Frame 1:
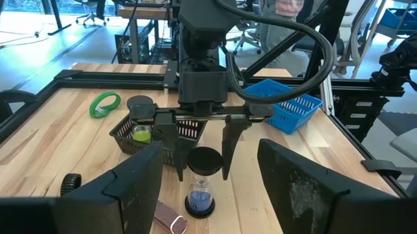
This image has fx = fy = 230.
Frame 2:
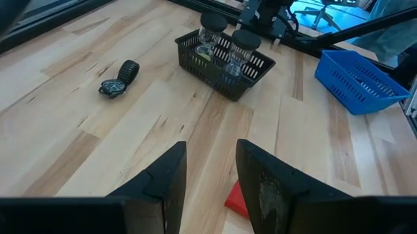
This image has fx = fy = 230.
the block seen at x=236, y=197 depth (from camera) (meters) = 0.26
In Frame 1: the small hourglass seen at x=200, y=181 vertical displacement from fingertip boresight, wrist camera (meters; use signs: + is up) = -0.14
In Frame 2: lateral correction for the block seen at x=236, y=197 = right
